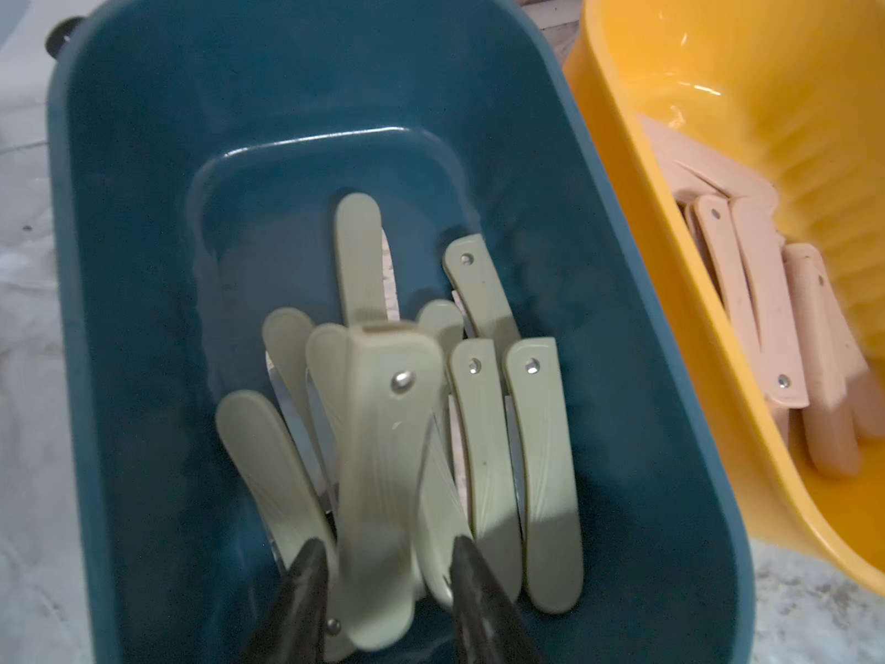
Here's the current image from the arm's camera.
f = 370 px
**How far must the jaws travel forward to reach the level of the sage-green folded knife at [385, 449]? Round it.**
2 cm

